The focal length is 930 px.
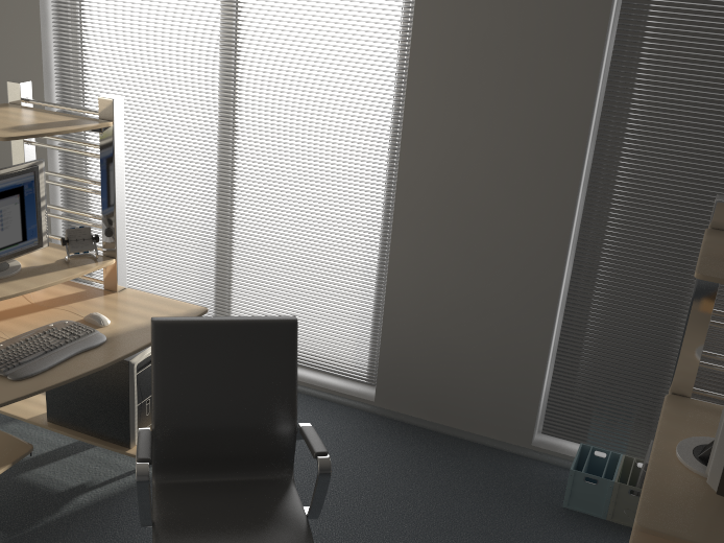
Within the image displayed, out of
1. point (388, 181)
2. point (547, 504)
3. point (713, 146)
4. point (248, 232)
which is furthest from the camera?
point (248, 232)

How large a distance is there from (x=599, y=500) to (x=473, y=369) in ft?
2.71

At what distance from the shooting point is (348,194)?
4434 mm

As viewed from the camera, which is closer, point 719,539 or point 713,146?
point 719,539

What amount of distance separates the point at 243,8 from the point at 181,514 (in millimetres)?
2586

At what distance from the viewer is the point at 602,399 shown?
14.0 feet

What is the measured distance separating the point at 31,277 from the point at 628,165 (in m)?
2.47

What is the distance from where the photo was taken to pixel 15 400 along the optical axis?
305cm

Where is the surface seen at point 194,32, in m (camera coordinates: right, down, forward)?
(-0.81, -1.15, 4.47)

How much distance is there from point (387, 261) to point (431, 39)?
1.06 meters

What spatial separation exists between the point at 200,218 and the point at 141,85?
74 centimetres

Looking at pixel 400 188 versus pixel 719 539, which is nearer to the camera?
pixel 719 539

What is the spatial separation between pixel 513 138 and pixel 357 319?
122 centimetres

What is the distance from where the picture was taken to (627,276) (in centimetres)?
405

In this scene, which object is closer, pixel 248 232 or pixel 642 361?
pixel 642 361

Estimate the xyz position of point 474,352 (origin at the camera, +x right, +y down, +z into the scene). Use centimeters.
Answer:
(52, 38, 435)

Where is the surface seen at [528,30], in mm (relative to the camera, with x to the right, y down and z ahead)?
(670, -971, 3826)

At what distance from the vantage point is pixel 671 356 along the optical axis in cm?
408

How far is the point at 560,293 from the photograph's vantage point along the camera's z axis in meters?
4.16

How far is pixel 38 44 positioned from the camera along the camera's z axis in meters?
4.77

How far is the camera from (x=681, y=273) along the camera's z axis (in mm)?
3960

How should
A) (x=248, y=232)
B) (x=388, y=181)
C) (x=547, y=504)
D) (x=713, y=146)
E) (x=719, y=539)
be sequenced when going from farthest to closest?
1. (x=248, y=232)
2. (x=388, y=181)
3. (x=547, y=504)
4. (x=713, y=146)
5. (x=719, y=539)

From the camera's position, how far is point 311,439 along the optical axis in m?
2.92
